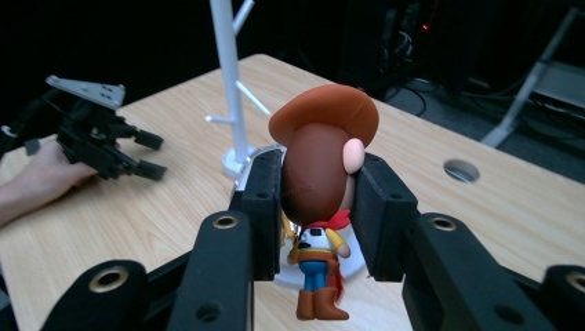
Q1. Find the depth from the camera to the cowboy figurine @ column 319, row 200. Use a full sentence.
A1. The distance between the lens and the cowboy figurine @ column 319, row 200 is 93 millimeters.

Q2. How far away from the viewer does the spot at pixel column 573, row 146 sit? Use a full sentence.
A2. The camera sees the spot at pixel column 573, row 146 at a depth of 1467 millimeters.

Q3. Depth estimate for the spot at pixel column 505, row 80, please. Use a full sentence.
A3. The photo places the spot at pixel column 505, row 80 at a depth of 1716 millimeters.

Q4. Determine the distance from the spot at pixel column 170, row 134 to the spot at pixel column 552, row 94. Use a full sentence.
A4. The segment joining the spot at pixel column 170, row 134 and the spot at pixel column 552, row 94 has a length of 1589 millimeters.

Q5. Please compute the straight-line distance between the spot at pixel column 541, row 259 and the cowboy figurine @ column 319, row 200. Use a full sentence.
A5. The cowboy figurine @ column 319, row 200 lies at a distance from the spot at pixel column 541, row 259 of about 368 millimeters.

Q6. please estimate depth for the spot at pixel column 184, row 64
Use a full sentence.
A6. Judging by eye, the spot at pixel column 184, row 64 is 1108 millimeters from the camera.

